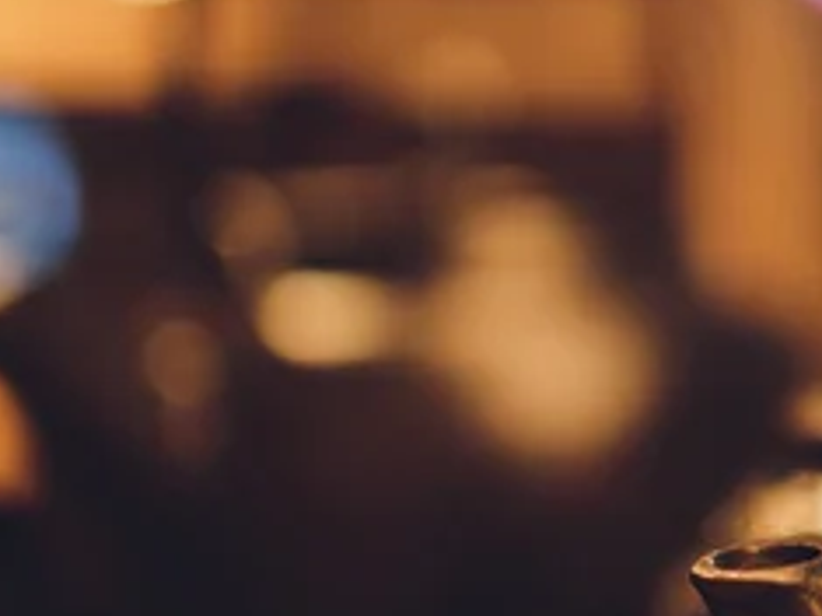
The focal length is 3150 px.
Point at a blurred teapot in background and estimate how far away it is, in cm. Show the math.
Pixel: (365, 453)
Edges: (64, 271), (631, 614)
Span in pixels = sqrt((631 - 64)^2 + (614 - 271)^2) = 663 px
True span: about 15.9 cm
Depth = focal length * true span / span in pixels = 3150 * 15.9 / 663 = 75.5 cm
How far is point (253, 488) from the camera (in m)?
0.734
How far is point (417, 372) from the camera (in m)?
0.761
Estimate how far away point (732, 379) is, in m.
0.820
